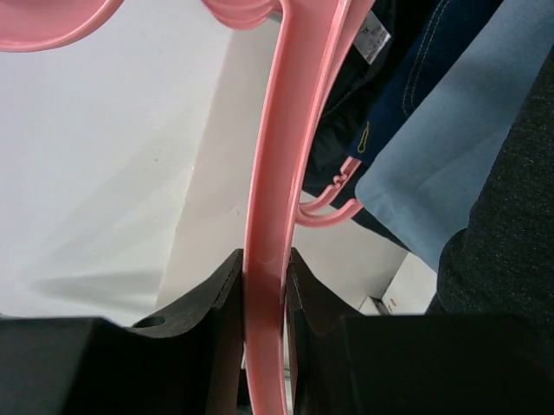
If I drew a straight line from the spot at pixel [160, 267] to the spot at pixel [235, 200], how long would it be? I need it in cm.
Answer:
29
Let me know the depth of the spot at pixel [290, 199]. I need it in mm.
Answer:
109
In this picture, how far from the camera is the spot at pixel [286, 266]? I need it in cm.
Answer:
12
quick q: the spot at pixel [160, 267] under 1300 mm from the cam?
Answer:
yes
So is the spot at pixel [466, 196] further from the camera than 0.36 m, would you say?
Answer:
no
